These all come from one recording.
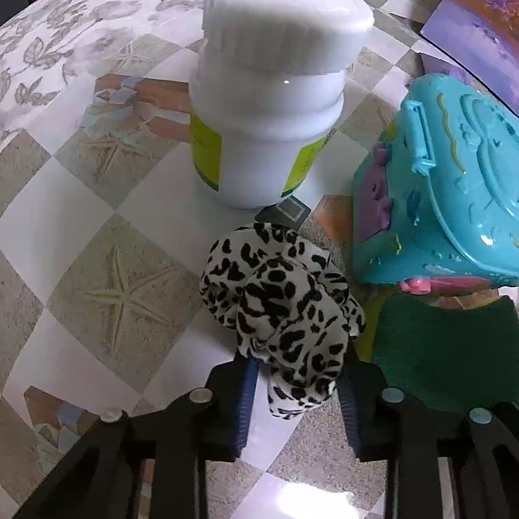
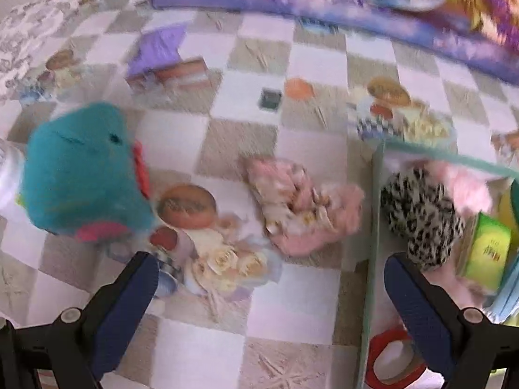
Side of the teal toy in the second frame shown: left.
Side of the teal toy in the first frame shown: right.
